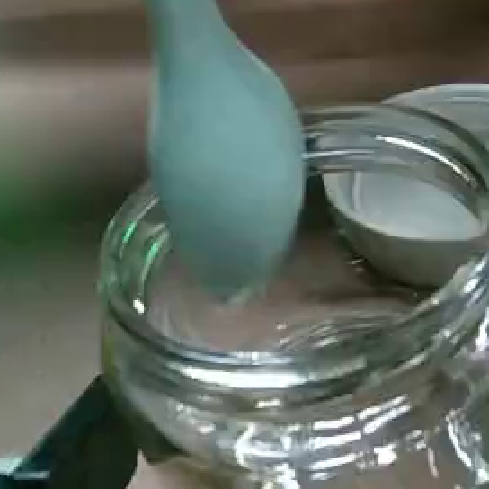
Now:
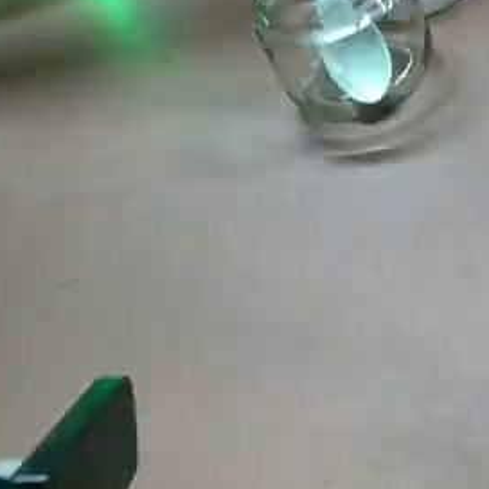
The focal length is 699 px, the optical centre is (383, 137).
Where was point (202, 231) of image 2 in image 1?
out of view
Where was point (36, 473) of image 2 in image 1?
on the gripper
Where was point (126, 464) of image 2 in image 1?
on the gripper
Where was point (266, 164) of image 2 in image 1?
out of view
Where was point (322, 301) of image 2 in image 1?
out of view
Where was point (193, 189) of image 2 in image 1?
out of view
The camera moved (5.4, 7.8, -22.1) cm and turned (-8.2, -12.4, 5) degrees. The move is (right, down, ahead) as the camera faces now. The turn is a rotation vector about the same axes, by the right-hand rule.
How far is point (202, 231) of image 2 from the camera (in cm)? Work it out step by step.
Match in image 1: out of view, so can't triangulate
Estimated depth ≈ 33.1 cm
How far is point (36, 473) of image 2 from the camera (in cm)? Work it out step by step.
Match in image 1: it moves with the camera, so can't triangulate
Estimated depth ≈ 10.6 cm
